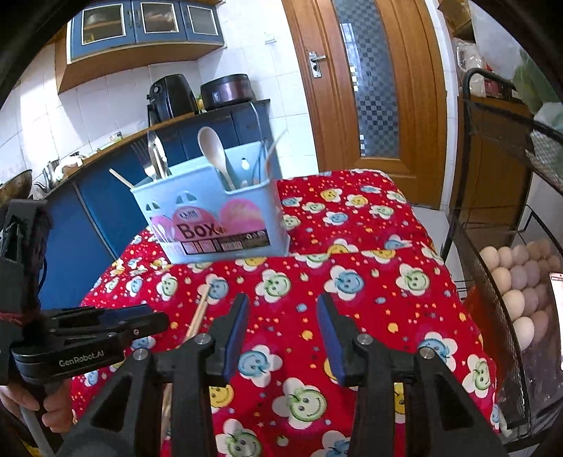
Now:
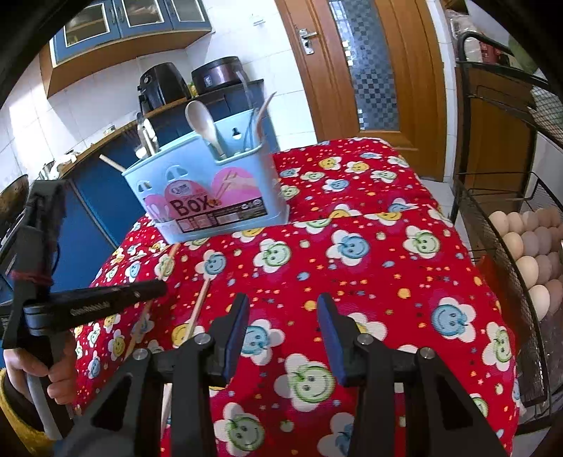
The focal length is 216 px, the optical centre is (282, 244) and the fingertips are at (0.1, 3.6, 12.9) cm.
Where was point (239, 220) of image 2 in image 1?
[242, 249]
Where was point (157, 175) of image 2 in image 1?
[166, 197]
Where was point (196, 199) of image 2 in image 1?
[203, 225]
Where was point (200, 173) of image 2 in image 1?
[209, 202]
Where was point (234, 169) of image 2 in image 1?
[242, 201]
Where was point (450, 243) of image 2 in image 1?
[439, 281]
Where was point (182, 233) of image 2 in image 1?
[185, 255]
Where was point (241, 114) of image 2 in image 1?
[251, 145]
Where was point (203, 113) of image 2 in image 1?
[214, 140]
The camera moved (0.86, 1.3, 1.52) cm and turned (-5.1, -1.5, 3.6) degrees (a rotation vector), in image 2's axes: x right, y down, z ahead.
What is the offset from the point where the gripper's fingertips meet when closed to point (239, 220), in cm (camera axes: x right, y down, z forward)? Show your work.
Match in image 1: (242, 249)
Lens distortion: small
Corrected for the turn = (242, 249) rotated by (5.1, 1.5, -3.6) degrees = (248, 232)
Shift in y = 232 − 220 = 12 px
Pixels from centre = 232 − 244 = -12 px
Depth = (focal length × move down − pixels from centre × move ahead) ÷ shift = (216 × 1.3 − (-12) × 1.52) ÷ 12 = (280.8 − (-18.24)) ÷ 12 = 299.04 ÷ 12 = 24.9 cm
Right of the camera ≈ -5.1 cm
Down from the camera ≈ -2.7 cm
Offset = (right, down, depth) − fingertips = (-5.1, -2.7, 24.9) − (0.1, 3.6, 12.9) = (-5.2, -6.3, 12.0) cm
Is that point where the fingertips would close? no
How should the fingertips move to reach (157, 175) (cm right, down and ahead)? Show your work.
Match in image 1: (166, 197)
Lens distortion: too large to triangulate
Depth by eye ≈ 21.2 cm
Right of the camera ≈ -14.5 cm
Down from the camera ≈ -8.0 cm
Offset = (right, down, depth) − fingertips = (-14.5, -8.0, 21.2) − (0.1, 3.6, 12.9) = (-14.6, -11.6, 8.3) cm
Is that point where the fingertips would close? no
